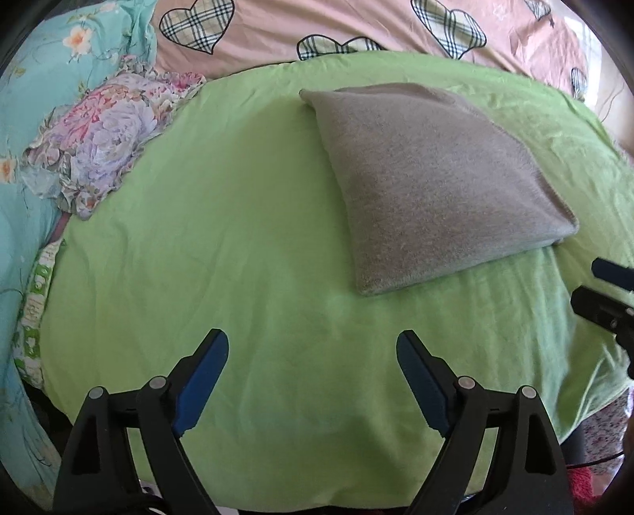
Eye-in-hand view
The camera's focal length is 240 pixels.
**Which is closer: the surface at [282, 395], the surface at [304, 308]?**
the surface at [282, 395]

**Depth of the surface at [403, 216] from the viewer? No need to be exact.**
about 15cm

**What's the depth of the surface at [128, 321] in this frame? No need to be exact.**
about 17cm

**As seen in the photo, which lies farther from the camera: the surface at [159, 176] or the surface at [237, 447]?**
the surface at [159, 176]

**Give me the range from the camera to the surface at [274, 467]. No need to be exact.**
about 11cm

